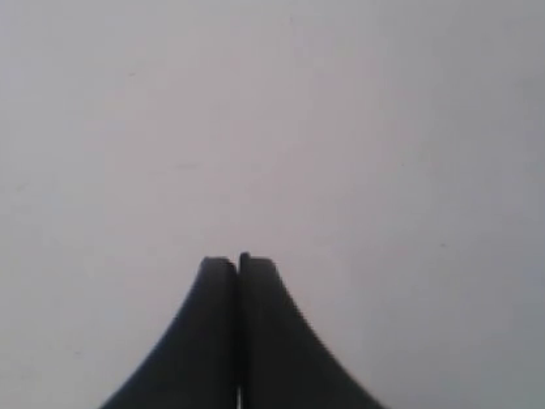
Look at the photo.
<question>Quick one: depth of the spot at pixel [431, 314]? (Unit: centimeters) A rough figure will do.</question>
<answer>Looks like 23 centimeters.</answer>
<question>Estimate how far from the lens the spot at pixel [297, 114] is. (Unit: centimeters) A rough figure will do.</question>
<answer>It's 29 centimeters away.</answer>
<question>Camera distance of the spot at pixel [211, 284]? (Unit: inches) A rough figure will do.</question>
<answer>Looks like 4 inches.</answer>
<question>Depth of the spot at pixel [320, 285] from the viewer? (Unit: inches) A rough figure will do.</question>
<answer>The camera is 9 inches from the spot at pixel [320, 285].</answer>
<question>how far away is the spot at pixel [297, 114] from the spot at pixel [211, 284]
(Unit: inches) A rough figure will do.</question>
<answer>8 inches or so.</answer>
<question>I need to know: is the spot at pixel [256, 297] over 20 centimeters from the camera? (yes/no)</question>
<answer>No.</answer>
